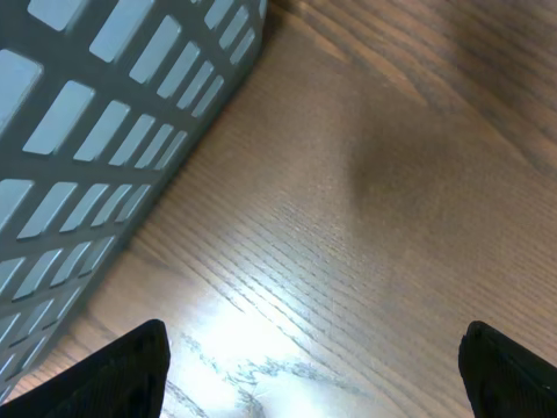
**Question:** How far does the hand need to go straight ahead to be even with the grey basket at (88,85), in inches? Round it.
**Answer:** 2 in more.

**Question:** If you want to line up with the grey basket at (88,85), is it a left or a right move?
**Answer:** The grey basket at (88,85)? left.

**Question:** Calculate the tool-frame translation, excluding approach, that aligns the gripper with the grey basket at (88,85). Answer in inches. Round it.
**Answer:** You'd move 3 in left and 2 in up.

